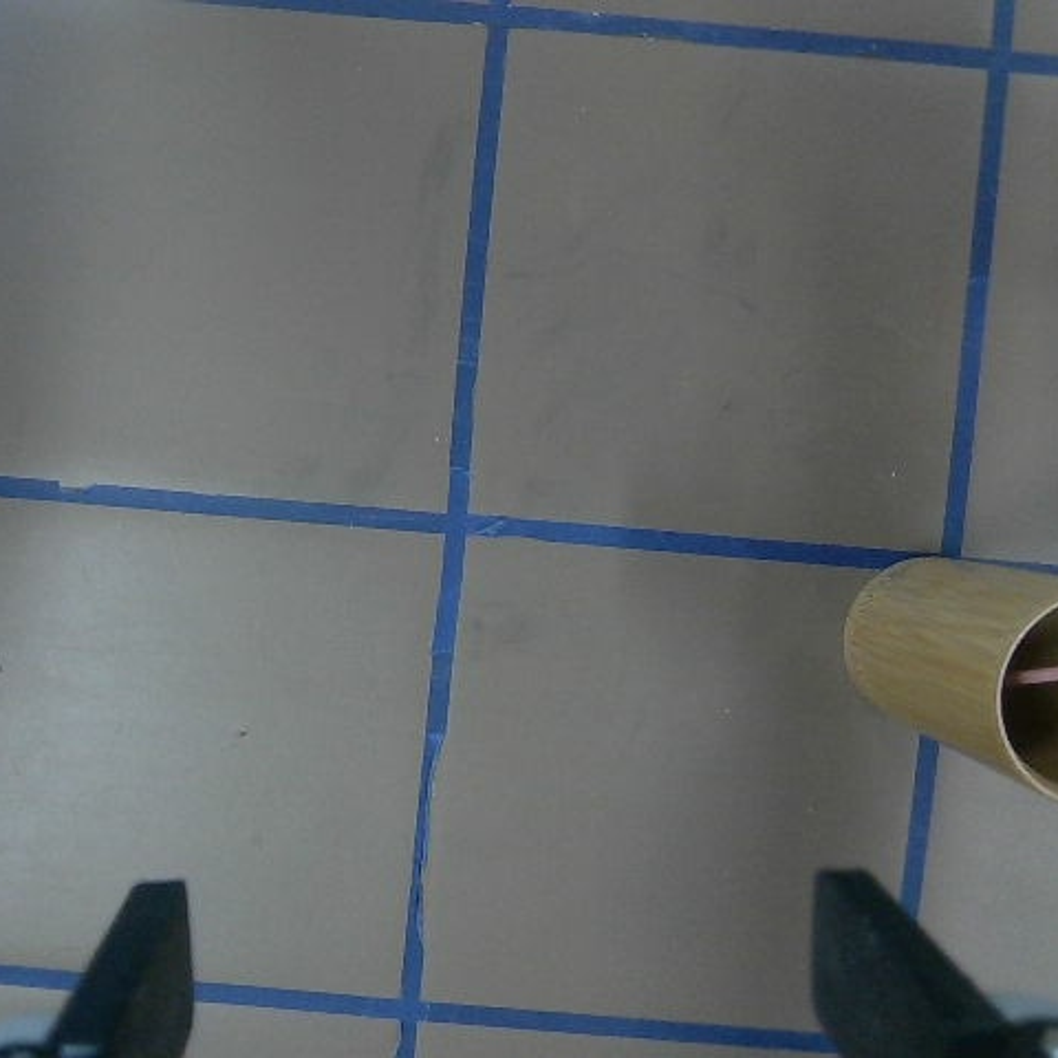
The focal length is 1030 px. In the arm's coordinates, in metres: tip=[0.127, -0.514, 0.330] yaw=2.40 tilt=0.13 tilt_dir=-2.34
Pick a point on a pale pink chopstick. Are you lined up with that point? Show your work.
Pale pink chopstick: pixel (1054, 673)
Spot straight below the gripper: (445, 660)
Error right in the picture: about 0.244 m
Error up in the picture: about -0.003 m
Picture right, in the arm's axes = (cos(yaw), sin(yaw)) = (cos(2.40), sin(2.40)) = (-0.737, 0.675)
Picture up, in the arm's axes = (-sin(yaw), cos(yaw)) = (-0.675, -0.737)
Move = error right * picture right + error up * picture up = 0.244 * (-0.737, 0.675) + (-0.003) * (-0.675, -0.737) = (-0.178, 0.167) m
Target = tip + move = (0.127, -0.514) + (-0.178, 0.167) = (-0.051, -0.347) m
Distance to move = sqrt((-0.178)^2 + 0.167^2) = 0.244 m
Lined up (within 0.02 m)? 0.244 >= 0.02, so no
